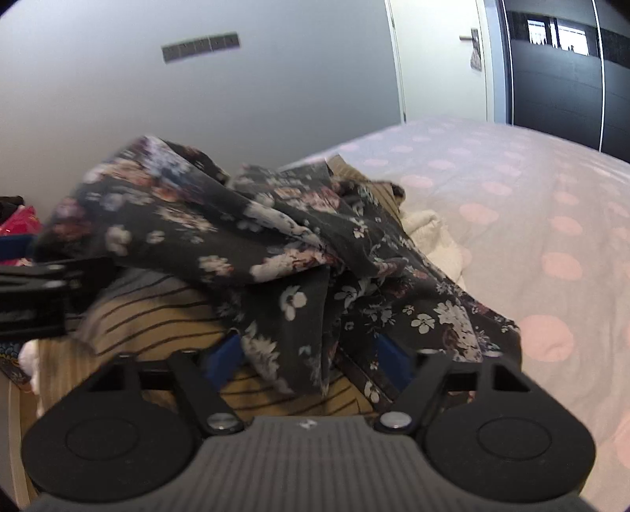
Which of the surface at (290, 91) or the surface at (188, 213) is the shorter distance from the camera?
The surface at (188, 213)

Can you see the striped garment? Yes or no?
Yes

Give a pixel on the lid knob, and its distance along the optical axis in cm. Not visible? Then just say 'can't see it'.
can't see it

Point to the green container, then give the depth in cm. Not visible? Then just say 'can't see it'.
can't see it

